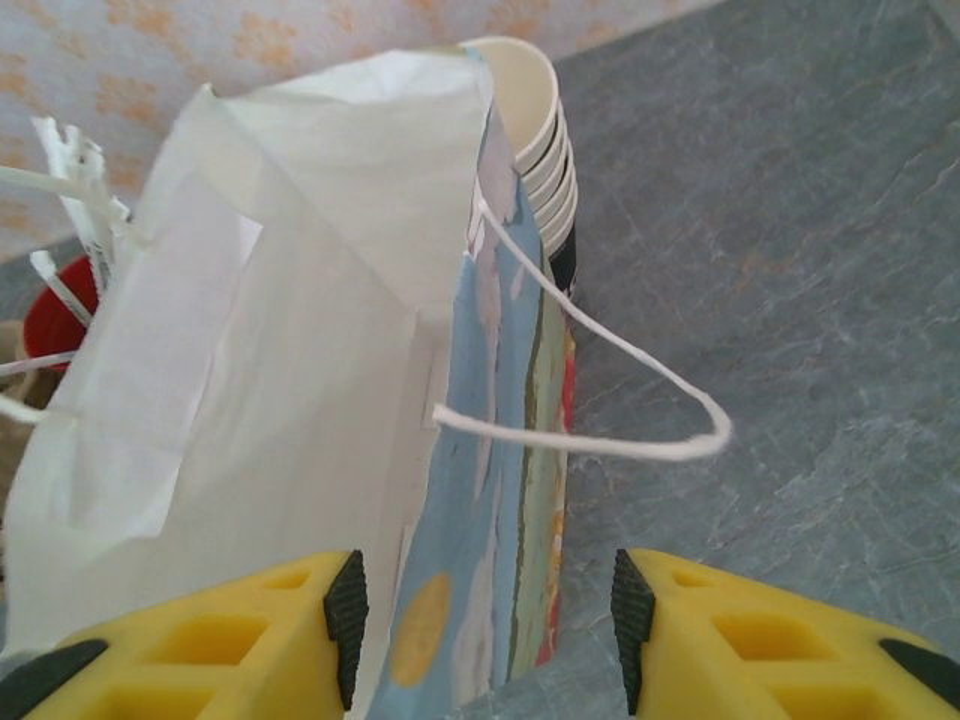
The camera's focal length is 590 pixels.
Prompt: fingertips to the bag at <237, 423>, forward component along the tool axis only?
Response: About 14.1 cm

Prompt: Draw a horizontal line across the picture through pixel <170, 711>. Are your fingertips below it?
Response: No

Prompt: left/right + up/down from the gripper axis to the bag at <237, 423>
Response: Left by 10.5 cm, then down by 6.2 cm

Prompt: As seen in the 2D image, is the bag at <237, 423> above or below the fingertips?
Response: Above

